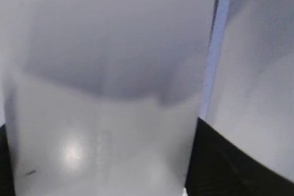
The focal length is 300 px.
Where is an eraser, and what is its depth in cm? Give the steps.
Position in the image: (104, 59)
Edges: (3, 84), (202, 84)
Size in pixels = 202 - 3 = 199 px
Real size: about 6.1 cm
Distance = focal length * real size / size in pixels = 300 * 6.1 / 199 = 9.2 cm
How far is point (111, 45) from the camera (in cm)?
8.6
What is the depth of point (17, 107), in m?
0.092
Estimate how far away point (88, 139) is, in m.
0.098
